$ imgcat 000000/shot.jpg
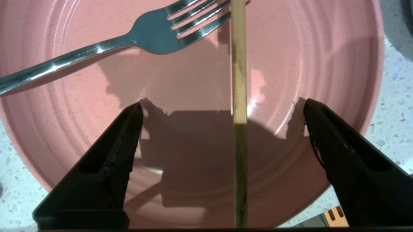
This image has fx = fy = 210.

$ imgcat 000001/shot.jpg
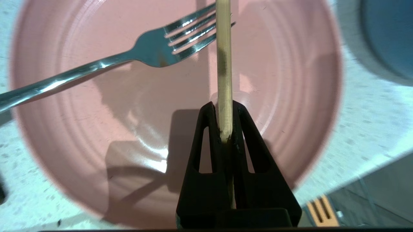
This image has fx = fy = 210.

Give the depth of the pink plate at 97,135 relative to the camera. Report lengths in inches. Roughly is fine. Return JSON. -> {"answer_in": 6}
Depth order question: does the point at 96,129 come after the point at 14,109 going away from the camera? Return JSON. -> {"answer": true}
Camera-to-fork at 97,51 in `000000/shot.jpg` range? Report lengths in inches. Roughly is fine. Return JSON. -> {"answer_in": 5}
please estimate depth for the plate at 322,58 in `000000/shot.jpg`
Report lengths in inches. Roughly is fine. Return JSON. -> {"answer_in": 5}
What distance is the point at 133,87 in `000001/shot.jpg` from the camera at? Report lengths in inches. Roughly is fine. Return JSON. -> {"answer_in": 6}
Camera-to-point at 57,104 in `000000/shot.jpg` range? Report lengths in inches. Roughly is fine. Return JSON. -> {"answer_in": 5}
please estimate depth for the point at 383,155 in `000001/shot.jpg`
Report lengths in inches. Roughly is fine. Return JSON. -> {"answer_in": 7}
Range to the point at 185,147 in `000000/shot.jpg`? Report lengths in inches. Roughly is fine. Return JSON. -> {"answer_in": 6}
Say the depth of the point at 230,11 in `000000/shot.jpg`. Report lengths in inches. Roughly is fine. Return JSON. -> {"answer_in": 5}
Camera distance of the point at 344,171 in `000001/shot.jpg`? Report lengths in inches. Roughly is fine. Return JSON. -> {"answer_in": 7}
